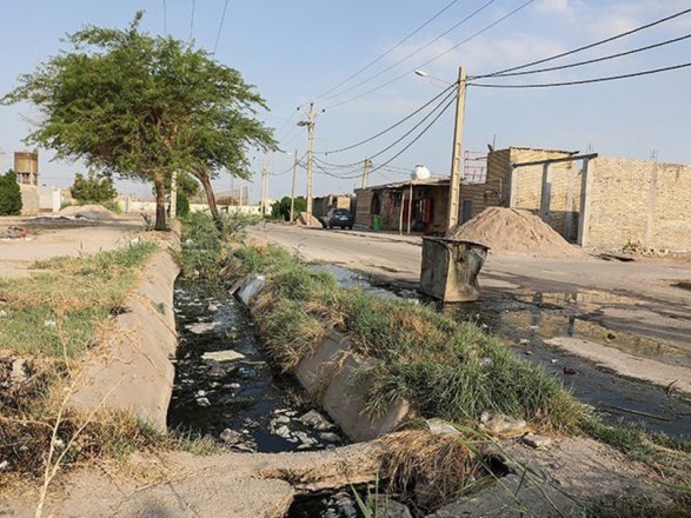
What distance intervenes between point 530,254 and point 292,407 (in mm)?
18706

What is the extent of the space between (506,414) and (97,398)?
9.70 ft

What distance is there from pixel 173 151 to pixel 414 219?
2533cm

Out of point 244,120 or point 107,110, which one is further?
point 244,120

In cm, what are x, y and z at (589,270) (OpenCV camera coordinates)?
(823, 38, 1744)

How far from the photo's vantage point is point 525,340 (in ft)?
23.9

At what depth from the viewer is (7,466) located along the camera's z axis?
9.00ft

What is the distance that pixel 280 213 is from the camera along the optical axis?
5922 centimetres

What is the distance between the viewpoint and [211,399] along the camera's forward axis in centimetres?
526

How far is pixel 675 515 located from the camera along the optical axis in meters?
2.46

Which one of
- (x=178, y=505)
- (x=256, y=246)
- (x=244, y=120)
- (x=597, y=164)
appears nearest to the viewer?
(x=178, y=505)

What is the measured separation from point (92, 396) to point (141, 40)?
17237mm

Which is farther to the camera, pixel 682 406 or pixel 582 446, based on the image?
pixel 682 406

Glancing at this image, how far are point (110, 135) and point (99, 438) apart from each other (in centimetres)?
1685

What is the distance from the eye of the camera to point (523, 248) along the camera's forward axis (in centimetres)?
2245

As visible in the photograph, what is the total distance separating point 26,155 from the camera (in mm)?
58459

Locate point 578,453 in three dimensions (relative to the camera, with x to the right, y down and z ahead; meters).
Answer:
(1.49, 1.24, 3.29)

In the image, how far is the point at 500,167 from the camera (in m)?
30.6

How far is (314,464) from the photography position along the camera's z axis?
3.37 metres

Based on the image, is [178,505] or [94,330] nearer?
[178,505]

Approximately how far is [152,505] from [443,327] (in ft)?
12.0

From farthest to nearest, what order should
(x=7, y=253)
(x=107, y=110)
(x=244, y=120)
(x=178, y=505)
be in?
1. (x=244, y=120)
2. (x=107, y=110)
3. (x=7, y=253)
4. (x=178, y=505)

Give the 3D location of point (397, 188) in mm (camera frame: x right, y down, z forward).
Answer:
(3921, -5314, 38950)
